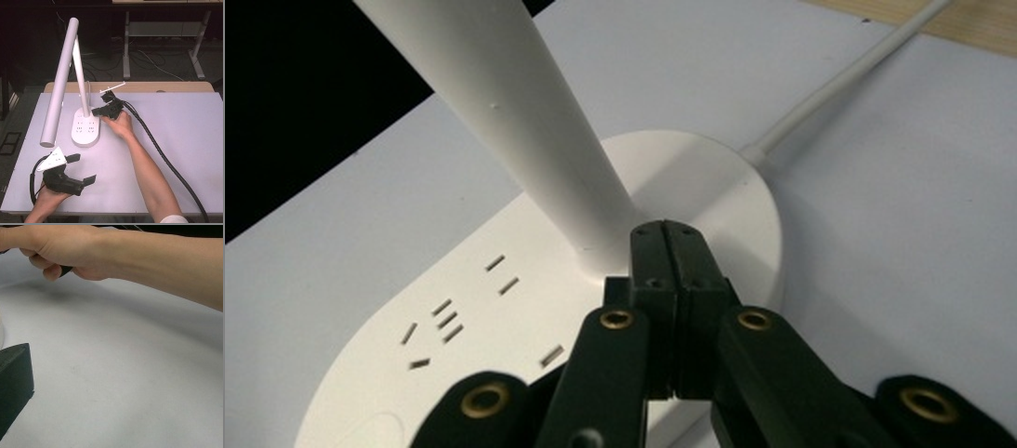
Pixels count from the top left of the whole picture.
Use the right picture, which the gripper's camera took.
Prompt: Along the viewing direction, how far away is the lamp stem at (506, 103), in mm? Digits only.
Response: 75

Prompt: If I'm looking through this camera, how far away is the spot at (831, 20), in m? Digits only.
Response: 0.199

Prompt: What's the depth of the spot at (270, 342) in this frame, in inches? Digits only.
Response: 8.4

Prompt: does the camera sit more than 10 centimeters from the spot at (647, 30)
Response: yes

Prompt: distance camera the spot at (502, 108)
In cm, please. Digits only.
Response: 7.6

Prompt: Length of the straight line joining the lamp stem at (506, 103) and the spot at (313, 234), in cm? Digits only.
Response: 25.0

